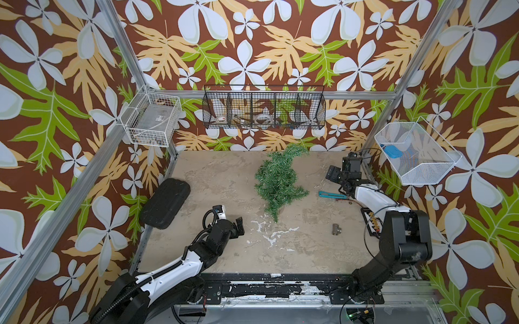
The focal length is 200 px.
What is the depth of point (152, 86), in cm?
93.3
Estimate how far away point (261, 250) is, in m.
0.865
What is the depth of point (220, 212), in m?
0.765
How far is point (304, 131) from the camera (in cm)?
115.3
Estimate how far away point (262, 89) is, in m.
0.950
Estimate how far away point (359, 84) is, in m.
0.934
